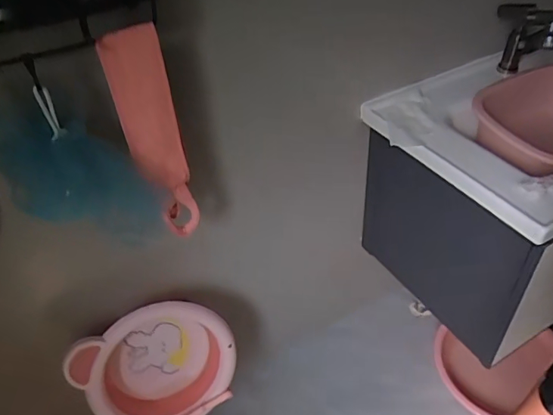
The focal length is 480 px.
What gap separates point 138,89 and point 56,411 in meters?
1.01

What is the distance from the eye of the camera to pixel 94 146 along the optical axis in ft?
2.28

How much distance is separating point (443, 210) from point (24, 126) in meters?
0.80

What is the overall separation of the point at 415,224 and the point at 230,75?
1.899ft

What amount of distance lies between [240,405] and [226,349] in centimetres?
33.7

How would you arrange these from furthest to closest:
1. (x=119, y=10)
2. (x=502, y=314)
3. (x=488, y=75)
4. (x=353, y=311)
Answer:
(x=353, y=311)
(x=488, y=75)
(x=502, y=314)
(x=119, y=10)

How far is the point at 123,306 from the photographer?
1.26 meters

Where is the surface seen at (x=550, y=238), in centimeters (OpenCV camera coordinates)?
(45.2, 5.1, 79.1)

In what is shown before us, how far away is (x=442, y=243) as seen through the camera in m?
1.06

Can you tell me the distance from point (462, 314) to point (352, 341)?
1.680ft

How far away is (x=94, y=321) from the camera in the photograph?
1.26 meters

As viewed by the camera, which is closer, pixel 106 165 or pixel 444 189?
pixel 106 165

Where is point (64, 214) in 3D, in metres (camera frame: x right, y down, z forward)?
(-0.331, 0.011, 0.755)

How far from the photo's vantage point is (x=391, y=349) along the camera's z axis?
5.051 ft

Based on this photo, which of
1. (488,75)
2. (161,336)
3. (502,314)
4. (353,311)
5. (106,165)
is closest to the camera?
(106,165)

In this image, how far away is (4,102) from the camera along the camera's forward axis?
0.61m

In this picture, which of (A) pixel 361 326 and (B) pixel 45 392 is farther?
(A) pixel 361 326

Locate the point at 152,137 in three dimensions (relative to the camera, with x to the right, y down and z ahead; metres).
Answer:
(-0.185, -0.104, 0.719)

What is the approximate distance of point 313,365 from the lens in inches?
57.23

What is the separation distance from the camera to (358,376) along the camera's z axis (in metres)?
1.48

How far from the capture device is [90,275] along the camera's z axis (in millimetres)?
1196

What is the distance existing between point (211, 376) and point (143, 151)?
630mm

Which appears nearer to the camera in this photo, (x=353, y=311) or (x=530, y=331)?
(x=530, y=331)
